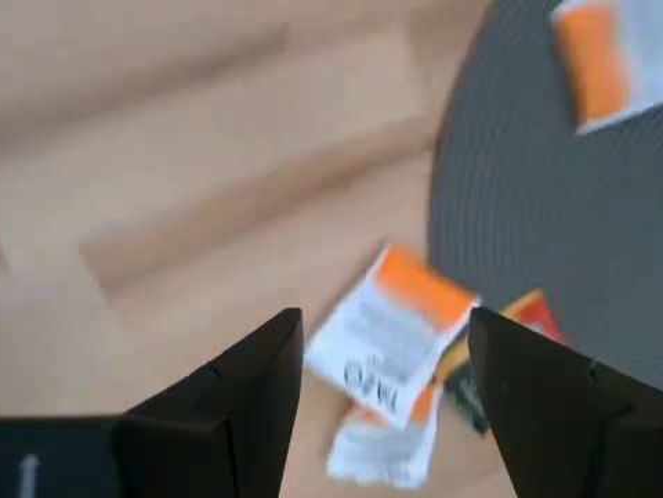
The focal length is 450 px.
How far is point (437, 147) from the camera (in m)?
0.222
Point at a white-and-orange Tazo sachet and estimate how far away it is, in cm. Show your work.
Location: (394, 324)
Edge pixels: (349, 396), (433, 271)
Apparent size = √((433 − 349)² + (396 − 271)²) = 151 px
Actual size ≈ 7.9 cm
Distance = focal length × actual size / apparent size = 450 × 7.9 / 151 = 23.5 cm
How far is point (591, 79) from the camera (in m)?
0.221
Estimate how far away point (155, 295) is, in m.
0.216
